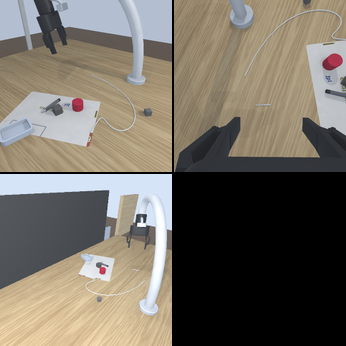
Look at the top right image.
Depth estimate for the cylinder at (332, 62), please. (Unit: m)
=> around 0.268 meters
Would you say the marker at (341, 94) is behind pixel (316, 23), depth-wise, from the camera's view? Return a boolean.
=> false
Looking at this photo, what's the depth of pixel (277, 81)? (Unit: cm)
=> around 31.7 centimeters
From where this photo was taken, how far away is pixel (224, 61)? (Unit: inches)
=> around 14.1 inches
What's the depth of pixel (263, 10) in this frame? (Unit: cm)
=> around 37.3 centimeters
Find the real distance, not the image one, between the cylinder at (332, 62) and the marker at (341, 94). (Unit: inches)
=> around 3.9 inches
